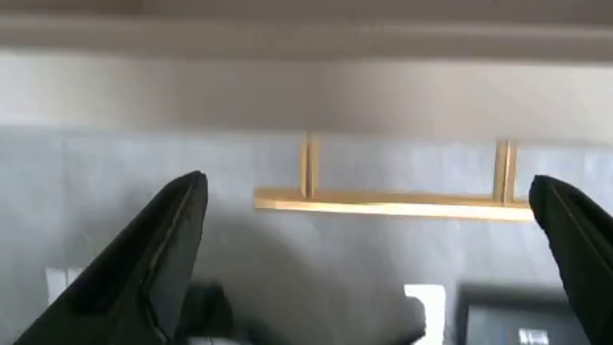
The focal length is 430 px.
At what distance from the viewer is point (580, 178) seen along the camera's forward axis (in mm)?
592

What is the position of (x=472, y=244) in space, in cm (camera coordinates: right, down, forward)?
(24.4, 10.5, 60.7)

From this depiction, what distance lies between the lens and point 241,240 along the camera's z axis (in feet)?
2.188

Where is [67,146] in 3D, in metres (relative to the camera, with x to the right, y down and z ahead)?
(-0.394, -0.041, 0.745)

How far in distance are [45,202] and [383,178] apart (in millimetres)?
564

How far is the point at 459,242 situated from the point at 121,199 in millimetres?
539

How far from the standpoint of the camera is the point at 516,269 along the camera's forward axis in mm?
603

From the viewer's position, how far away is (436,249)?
0.617 metres

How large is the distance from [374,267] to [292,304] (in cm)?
14.2

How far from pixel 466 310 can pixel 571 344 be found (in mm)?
160

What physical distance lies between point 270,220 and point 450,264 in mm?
278

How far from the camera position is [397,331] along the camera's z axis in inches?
25.20

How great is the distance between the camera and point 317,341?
0.664 metres

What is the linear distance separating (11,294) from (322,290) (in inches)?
20.86

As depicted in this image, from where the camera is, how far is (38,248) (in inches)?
29.15

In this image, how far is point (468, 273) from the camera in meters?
0.614

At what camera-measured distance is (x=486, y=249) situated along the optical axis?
1.986ft

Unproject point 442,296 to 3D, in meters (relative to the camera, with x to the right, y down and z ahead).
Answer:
(0.206, 0.188, 0.627)
